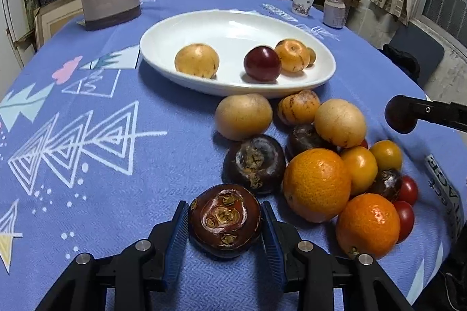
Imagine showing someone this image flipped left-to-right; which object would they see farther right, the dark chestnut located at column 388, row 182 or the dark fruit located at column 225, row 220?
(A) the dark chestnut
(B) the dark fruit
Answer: B
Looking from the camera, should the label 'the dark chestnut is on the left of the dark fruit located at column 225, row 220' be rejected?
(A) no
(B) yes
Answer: B
